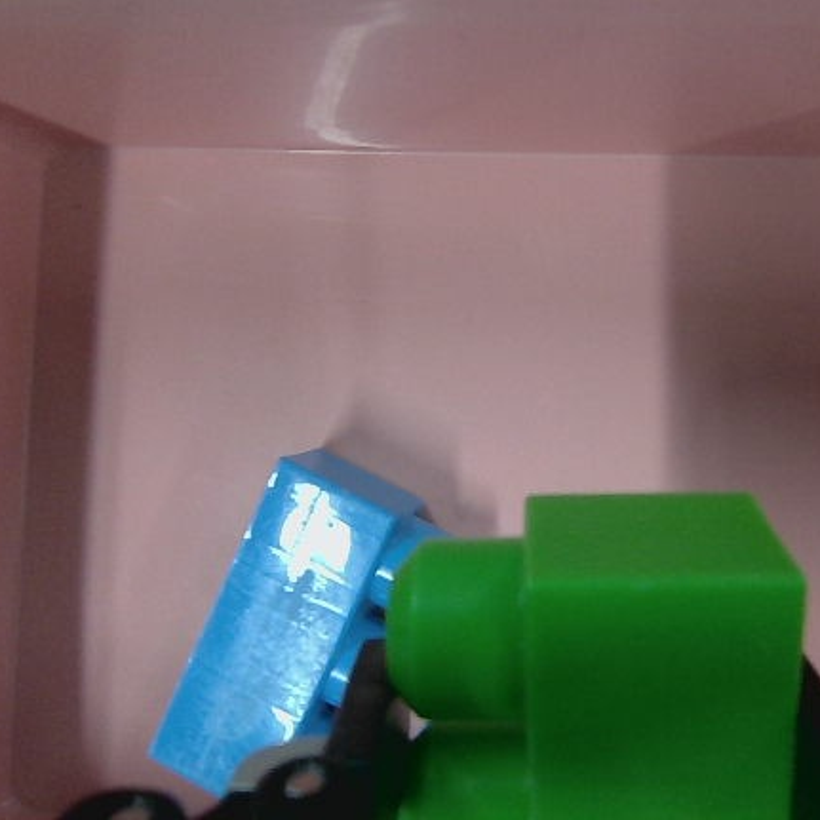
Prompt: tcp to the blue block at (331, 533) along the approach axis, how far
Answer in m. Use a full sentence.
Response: Projected onto the approach axis, the distance from the fingertips to the blue block at (331, 533) comes to 0.084 meters.

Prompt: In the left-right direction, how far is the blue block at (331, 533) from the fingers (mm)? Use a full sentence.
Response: Taken left-right from the claw, the blue block at (331, 533) is located 62 millimeters to the left.

